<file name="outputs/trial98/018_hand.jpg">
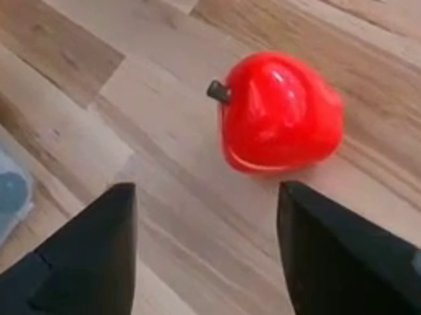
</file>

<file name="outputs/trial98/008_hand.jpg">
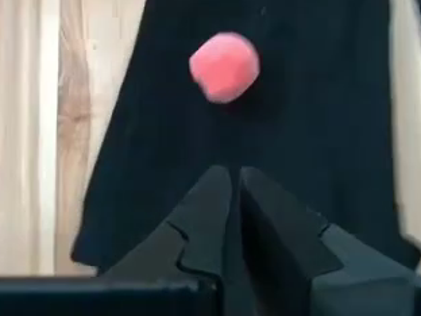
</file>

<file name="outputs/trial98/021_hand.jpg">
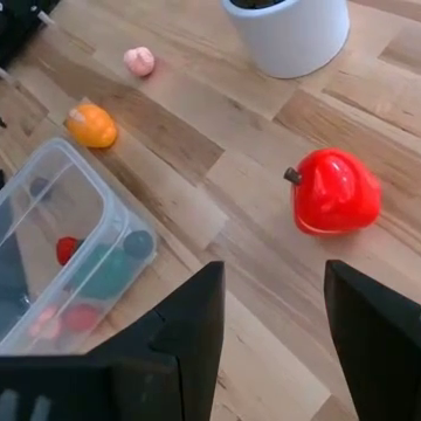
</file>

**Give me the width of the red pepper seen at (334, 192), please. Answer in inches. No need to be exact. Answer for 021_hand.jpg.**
2

